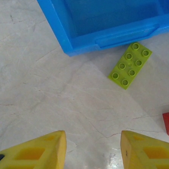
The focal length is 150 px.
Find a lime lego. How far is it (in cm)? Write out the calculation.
Location: (130, 65)
Endpoints: (117, 83), (143, 45)
Span in pixels = √((143 - 117)² + (83 - 45)²) = 46 px
Physical span ≈ 6.3 cm
Distance from the camera = focal length · physical span / span in pixels = 150 · 6.3 / 46 = 20.5 cm
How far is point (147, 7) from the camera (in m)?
0.22
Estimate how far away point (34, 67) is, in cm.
23.6
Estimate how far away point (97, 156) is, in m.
0.23
